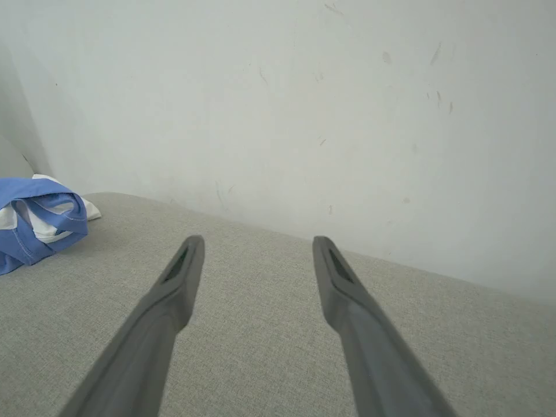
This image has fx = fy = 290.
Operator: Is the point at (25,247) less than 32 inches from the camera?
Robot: yes
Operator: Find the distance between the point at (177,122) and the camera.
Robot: about 24.6 inches
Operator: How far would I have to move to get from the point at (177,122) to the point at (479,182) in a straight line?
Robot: about 22.7 inches
